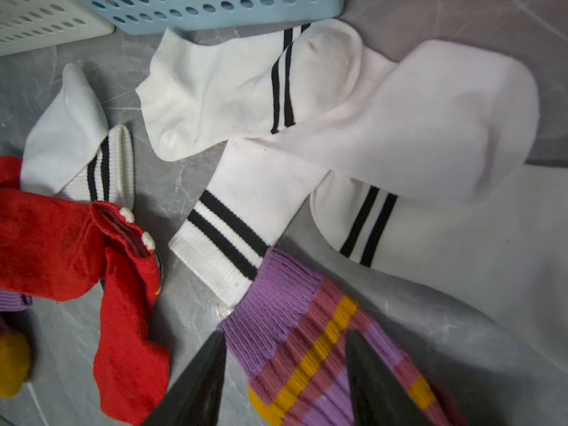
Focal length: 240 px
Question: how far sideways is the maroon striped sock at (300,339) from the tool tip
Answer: Around 13mm right.

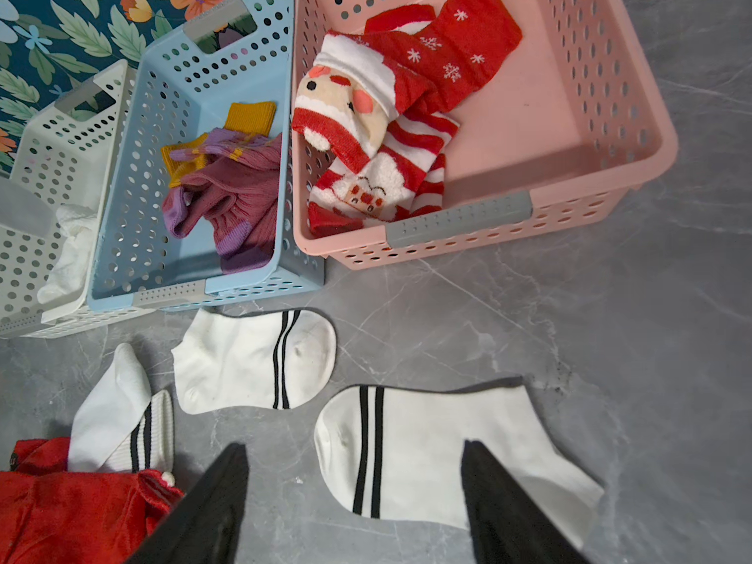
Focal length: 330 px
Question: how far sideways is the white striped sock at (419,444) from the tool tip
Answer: Around 52mm right.

